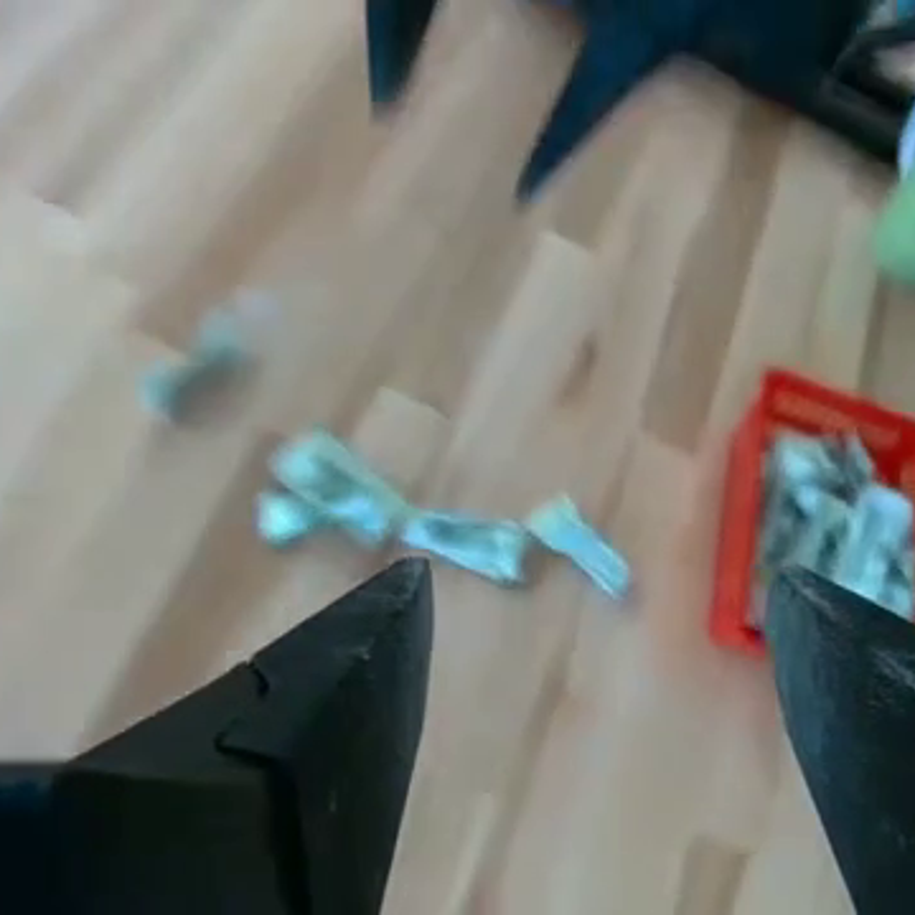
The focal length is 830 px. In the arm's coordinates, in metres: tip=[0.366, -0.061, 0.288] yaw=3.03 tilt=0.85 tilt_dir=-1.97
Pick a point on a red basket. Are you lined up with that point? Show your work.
Red basket: pixel (799, 405)
Where the gripper would land if lowered vertically: (360, 785)
Error right in the image ~ 0.211 m
Error up in the image ~ 0.195 m
Image right, in the arm's axes = (cos(yaw), sin(yaw)) = (cos(3.03), sin(3.03)) = (-0.994, 0.111)
Image up, in the arm's axes = (-sin(yaw), cos(yaw)) = (-0.111, -0.994)
Move = error right * image right + error up * image up = 0.211 * (-0.994, 0.111) + 0.195 * (-0.111, -0.994) = (-0.231, -0.170) m
New position = tip + move = (0.366, -0.061) + (-0.231, -0.170) = (0.135, -0.231) m
Length of the move = sqrt((-0.231)**2 + (-0.170)**2) = 0.287 m
Lined up (within 0.02 m)? 0.287 >= 0.02, so no
